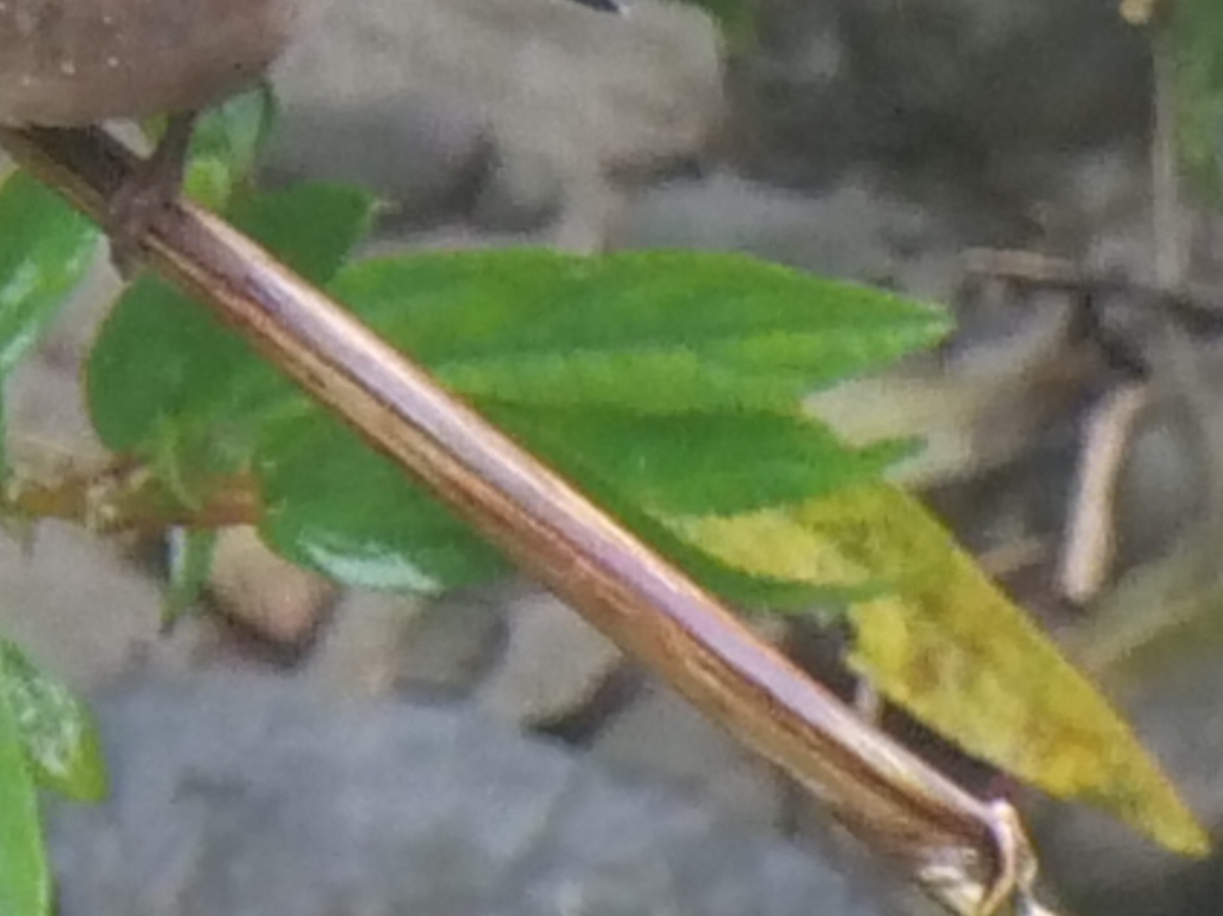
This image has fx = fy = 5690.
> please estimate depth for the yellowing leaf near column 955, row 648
19.3 inches
